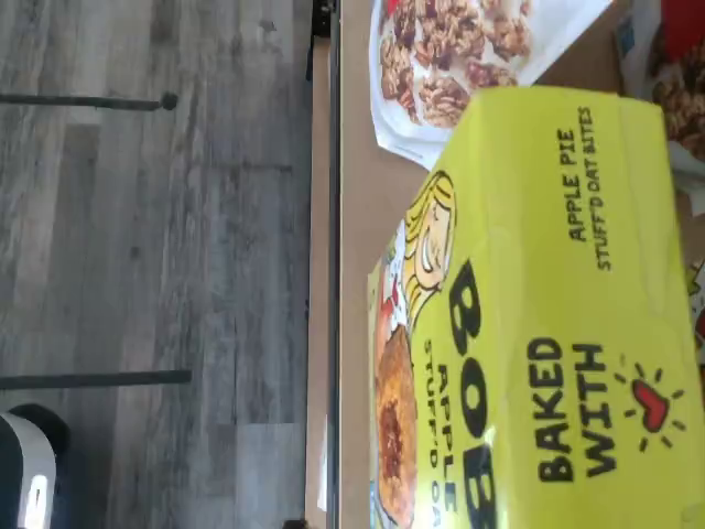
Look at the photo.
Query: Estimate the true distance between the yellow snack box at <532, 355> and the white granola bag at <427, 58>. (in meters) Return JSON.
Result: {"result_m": 0.158}
